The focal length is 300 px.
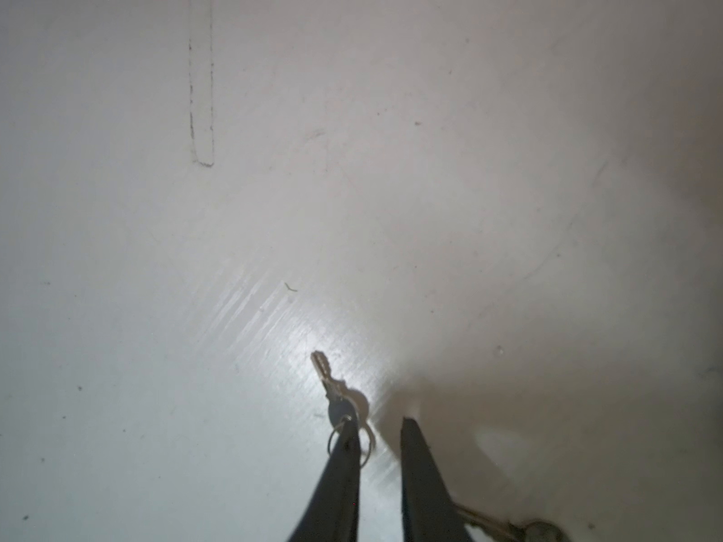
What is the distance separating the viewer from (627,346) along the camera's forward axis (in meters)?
0.084

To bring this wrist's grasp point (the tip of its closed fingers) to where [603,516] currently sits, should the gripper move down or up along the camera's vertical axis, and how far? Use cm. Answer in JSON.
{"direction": "down", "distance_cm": 1.9}

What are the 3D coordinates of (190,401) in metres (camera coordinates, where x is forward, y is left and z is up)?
(0.135, 0.072, -0.052)

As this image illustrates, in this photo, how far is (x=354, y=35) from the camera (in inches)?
4.42

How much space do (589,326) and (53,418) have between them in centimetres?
23.9

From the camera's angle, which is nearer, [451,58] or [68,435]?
[451,58]

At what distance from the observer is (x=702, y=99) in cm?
7.8

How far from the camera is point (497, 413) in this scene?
96 mm

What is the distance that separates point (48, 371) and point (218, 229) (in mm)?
121

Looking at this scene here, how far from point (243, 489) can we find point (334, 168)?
0.407 feet

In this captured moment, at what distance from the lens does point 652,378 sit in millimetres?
82

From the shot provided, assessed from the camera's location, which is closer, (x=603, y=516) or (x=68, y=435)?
(x=603, y=516)

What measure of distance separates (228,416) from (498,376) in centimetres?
10.6

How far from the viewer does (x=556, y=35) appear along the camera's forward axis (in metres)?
0.090

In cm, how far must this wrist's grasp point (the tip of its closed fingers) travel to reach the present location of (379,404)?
1.4

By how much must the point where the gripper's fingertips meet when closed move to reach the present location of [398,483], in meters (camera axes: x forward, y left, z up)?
(0.011, -0.008, -0.021)

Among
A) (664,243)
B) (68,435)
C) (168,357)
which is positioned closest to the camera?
(664,243)

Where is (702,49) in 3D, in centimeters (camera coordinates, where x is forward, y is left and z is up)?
(7.8, -9.7, 5.9)

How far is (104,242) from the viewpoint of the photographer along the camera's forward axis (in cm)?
15.3

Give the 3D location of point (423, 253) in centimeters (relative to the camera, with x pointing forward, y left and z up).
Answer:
(10.3, -2.2, 0.6)

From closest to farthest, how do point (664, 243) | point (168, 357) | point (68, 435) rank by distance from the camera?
point (664, 243) → point (168, 357) → point (68, 435)

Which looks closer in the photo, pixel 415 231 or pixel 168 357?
pixel 415 231

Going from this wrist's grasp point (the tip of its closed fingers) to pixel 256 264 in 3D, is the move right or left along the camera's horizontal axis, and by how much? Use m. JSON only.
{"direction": "left", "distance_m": 0.047}

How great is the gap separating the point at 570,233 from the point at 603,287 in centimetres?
1.8

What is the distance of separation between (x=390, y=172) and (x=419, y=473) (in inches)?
3.35

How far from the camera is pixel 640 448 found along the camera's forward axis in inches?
3.27

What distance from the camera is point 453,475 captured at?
0.329ft
